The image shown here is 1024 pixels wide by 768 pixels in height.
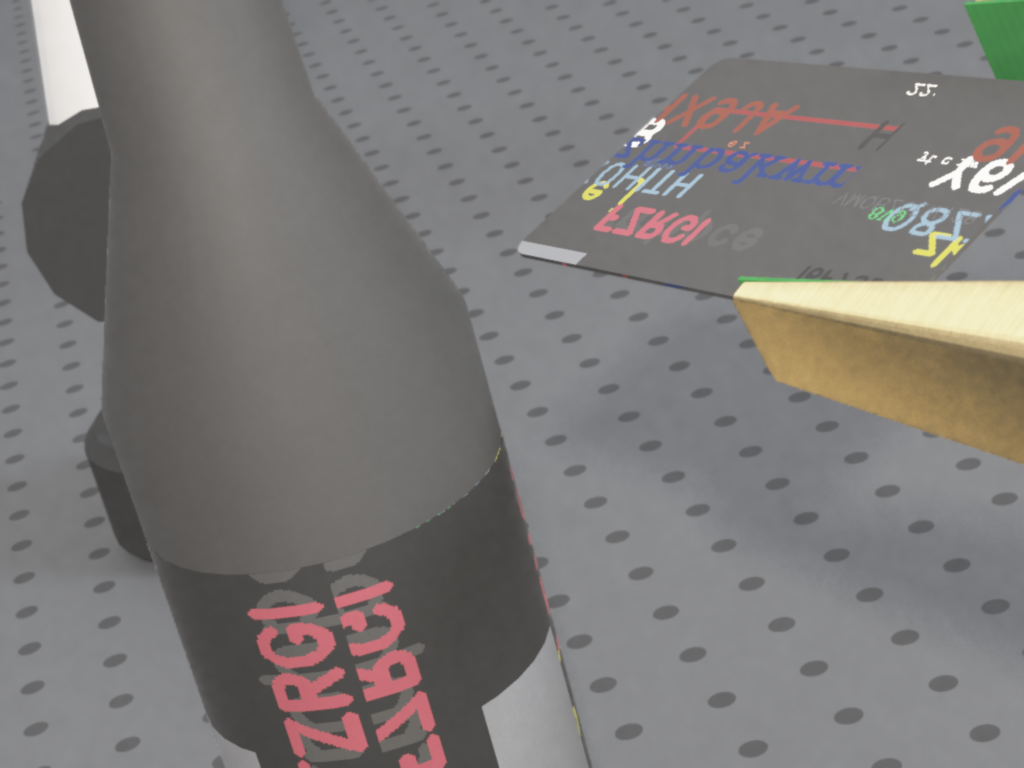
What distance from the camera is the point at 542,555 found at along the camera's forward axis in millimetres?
583

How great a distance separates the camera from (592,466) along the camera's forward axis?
2.038ft

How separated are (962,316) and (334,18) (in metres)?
0.85

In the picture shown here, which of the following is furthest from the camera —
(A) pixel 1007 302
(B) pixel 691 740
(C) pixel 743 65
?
(B) pixel 691 740

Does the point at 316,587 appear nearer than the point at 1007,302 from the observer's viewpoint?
No

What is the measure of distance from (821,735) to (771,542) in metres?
0.09

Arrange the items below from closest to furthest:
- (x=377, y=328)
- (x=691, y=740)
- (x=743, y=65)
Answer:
1. (x=377, y=328)
2. (x=743, y=65)
3. (x=691, y=740)

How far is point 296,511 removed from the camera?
1.146 ft

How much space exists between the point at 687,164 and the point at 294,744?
0.11 meters

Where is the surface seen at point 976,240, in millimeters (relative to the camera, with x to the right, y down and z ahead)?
(138, -43, 695)

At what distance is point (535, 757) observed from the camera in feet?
1.25

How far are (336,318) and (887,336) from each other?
0.09 m

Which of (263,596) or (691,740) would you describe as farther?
(691,740)

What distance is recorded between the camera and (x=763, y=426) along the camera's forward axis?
2.028ft

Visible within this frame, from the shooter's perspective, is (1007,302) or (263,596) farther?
(263,596)

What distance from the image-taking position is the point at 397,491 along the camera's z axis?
13.89 inches

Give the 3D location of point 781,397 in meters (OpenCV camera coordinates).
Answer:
(0.073, 0.004, 0.631)

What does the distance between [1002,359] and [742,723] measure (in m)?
0.23

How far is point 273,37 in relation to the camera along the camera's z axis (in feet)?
1.12

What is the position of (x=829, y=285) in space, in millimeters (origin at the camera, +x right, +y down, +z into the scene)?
(43, -13, 314)

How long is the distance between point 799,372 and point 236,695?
0.352 feet

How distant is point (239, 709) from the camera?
1.219ft

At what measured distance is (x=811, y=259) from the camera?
0.34m
